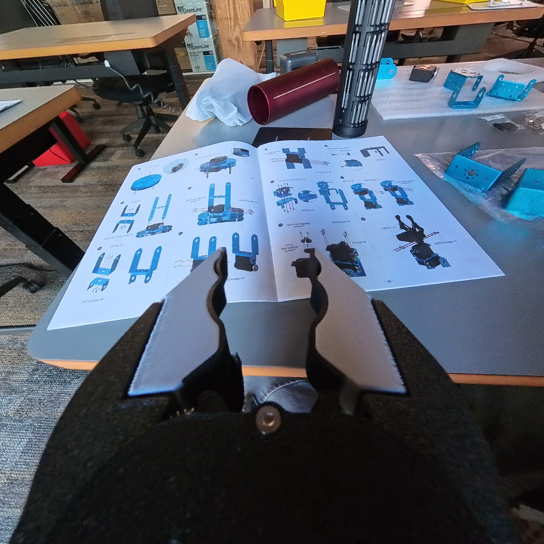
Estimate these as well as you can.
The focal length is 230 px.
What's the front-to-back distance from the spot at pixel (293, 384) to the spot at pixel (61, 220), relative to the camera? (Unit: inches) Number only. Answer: 46.9
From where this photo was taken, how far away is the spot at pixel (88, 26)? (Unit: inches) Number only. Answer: 55.0
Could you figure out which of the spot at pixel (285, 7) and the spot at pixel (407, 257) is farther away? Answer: spot at pixel (285, 7)
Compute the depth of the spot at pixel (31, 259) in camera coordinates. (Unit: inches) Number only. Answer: 51.9
